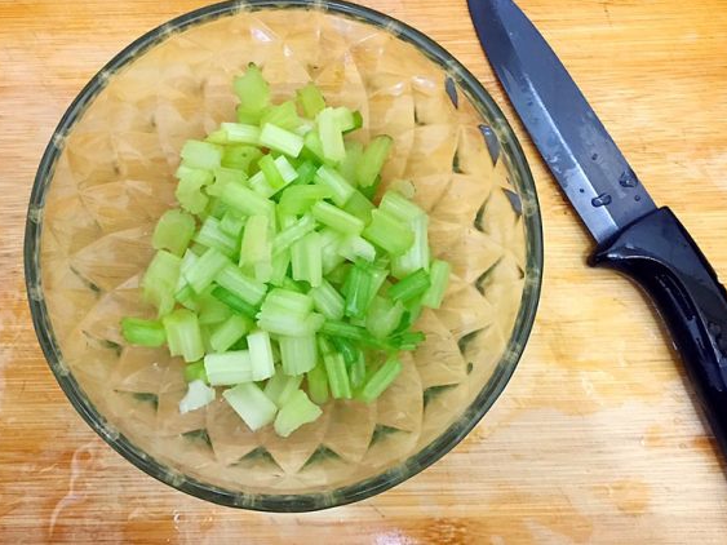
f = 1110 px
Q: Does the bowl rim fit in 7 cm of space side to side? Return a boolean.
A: false
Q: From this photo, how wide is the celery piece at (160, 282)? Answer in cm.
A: 1.1 cm
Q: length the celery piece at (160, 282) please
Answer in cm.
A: 2.0 cm
